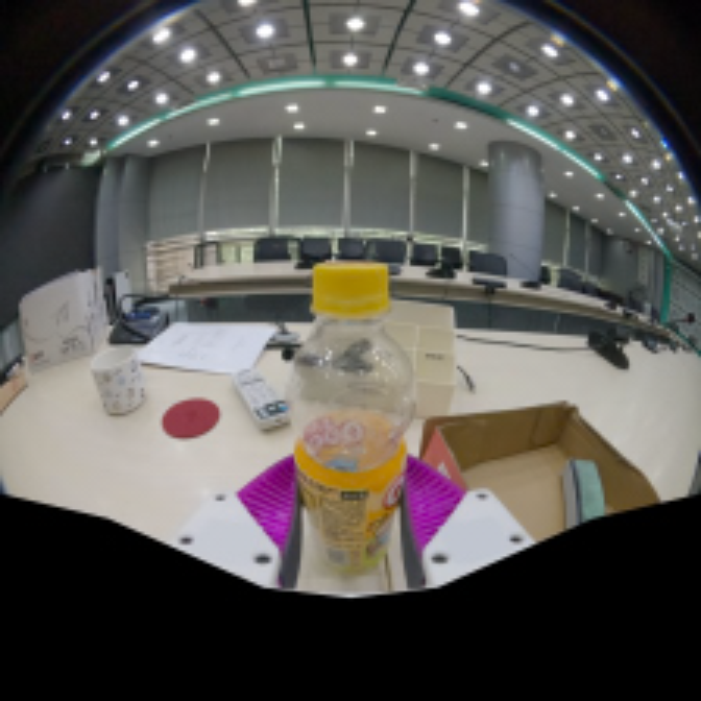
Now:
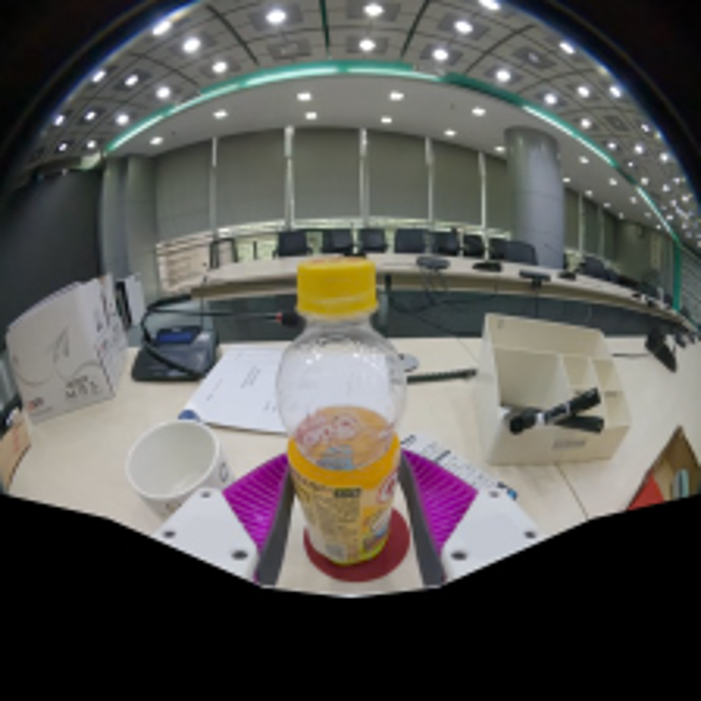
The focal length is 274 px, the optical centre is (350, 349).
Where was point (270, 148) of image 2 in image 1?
[259, 156]
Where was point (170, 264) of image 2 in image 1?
[158, 263]
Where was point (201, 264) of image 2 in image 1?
[187, 264]
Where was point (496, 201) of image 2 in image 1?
[478, 215]
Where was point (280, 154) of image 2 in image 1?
[267, 163]
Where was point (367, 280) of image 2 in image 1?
moved
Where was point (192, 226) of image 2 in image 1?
[181, 228]
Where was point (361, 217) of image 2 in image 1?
[342, 227]
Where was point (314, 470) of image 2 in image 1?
moved
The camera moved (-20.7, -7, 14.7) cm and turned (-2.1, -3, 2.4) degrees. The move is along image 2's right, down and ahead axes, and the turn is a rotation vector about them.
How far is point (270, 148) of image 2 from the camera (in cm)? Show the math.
Match in image 1: (259, 156)
Lens distortion: too large to triangulate
Estimated depth ≈ 377.3 cm
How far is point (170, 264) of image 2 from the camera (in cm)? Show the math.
Match in image 1: (158, 263)
Lens distortion: too large to triangulate
Estimated depth ≈ 422.2 cm
